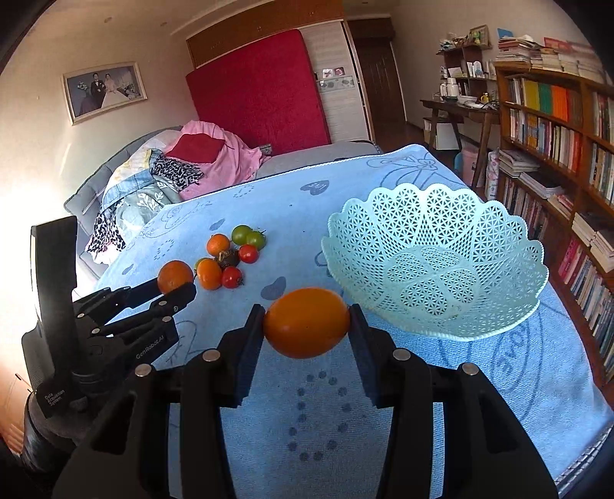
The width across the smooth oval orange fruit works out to 4.3 cm.
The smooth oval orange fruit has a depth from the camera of 10.5 cm.
